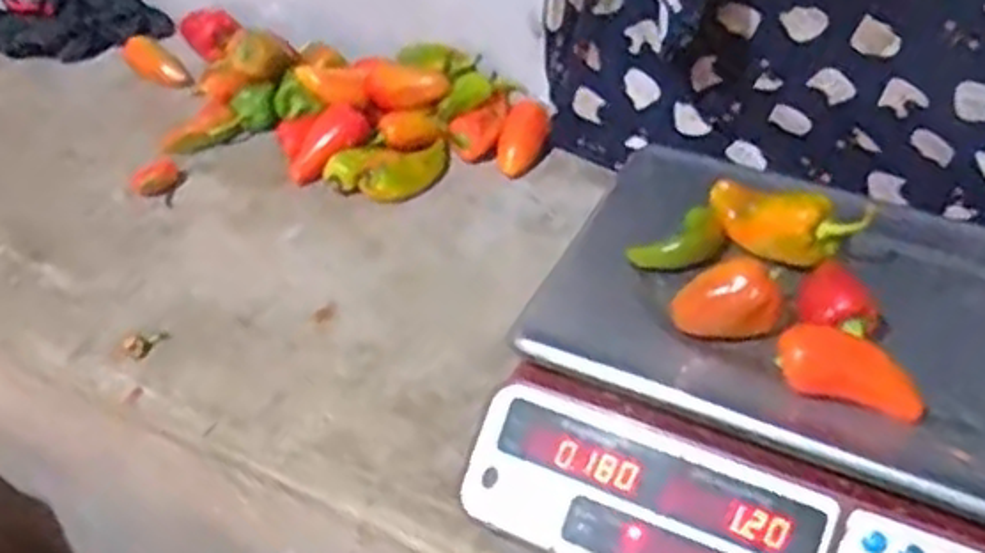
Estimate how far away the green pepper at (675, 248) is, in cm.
64.7
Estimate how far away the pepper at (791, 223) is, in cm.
62.9
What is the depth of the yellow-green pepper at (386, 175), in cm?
88.6
